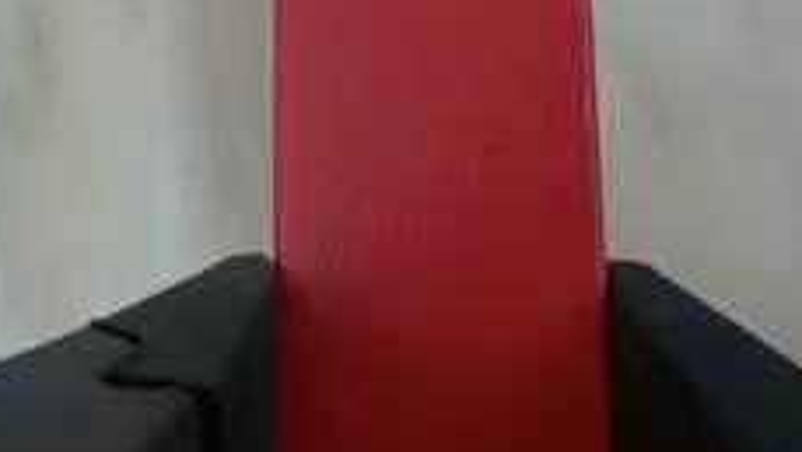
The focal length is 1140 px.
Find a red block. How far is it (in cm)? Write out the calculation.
Location: (436, 229)
Opposite edges: (274, 244), (600, 240)
Size in pixels = √((600 − 274)² + (244 − 240)²) = 326 px
Real size ≈ 3.0 cm
Depth = focal length × real size ÷ size in pixels = 1140 × 3.0 ÷ 326 = 10.5 cm
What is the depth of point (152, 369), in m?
0.078
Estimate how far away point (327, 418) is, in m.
0.102
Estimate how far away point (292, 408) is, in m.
0.102
